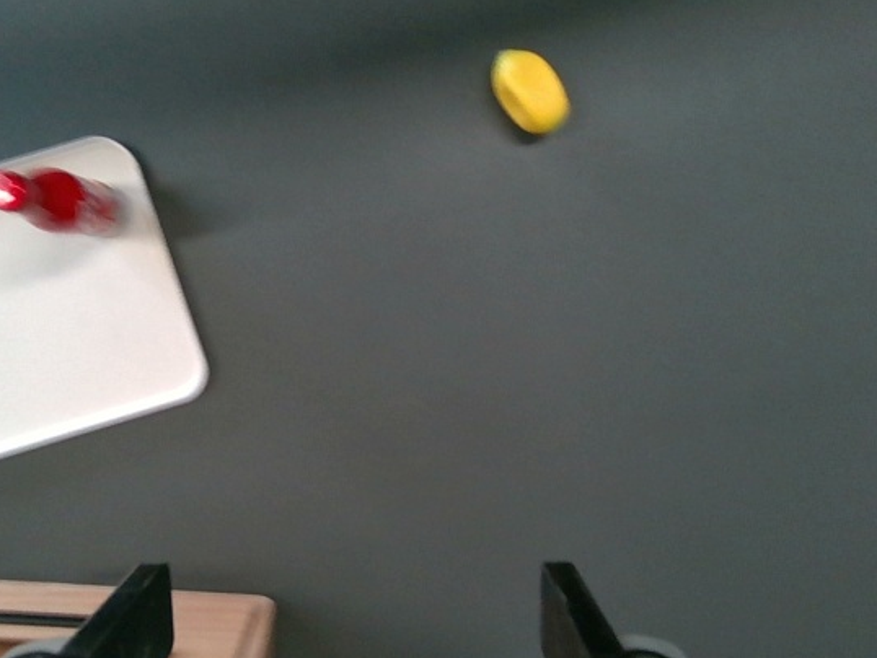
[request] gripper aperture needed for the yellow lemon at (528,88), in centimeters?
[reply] Around 5.7 centimeters across.
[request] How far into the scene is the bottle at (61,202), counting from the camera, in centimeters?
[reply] 50.1 centimeters.
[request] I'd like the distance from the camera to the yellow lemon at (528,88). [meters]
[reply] About 0.584 meters.
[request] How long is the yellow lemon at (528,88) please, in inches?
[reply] I'd put the yellow lemon at (528,88) at 3.4 inches.
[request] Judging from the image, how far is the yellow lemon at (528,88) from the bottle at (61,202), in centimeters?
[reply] Roughly 42.2 centimeters.
